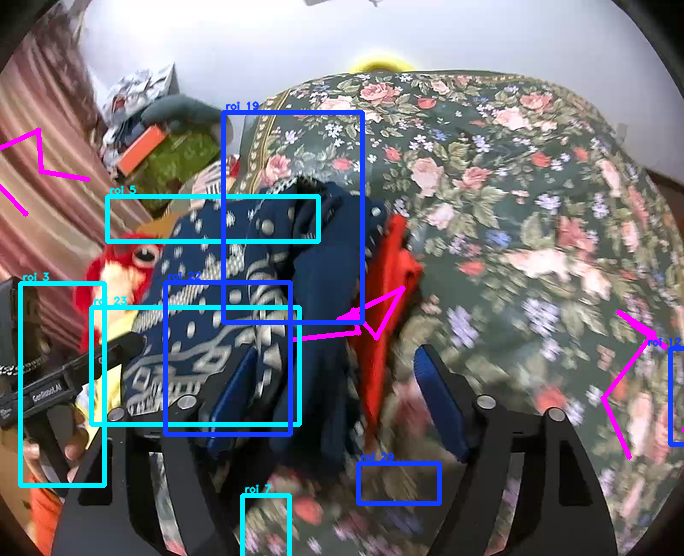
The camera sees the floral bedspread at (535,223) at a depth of 7in.
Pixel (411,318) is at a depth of 7in.
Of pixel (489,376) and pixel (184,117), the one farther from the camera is pixel (184,117).
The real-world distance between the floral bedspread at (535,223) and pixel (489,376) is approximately 6in.
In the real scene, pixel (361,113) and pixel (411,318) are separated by 11in, point to point.
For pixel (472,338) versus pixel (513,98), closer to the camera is pixel (472,338).
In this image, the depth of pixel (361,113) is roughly 12in.
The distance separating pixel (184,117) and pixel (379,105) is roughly 49in.
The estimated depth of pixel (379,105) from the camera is 12in.
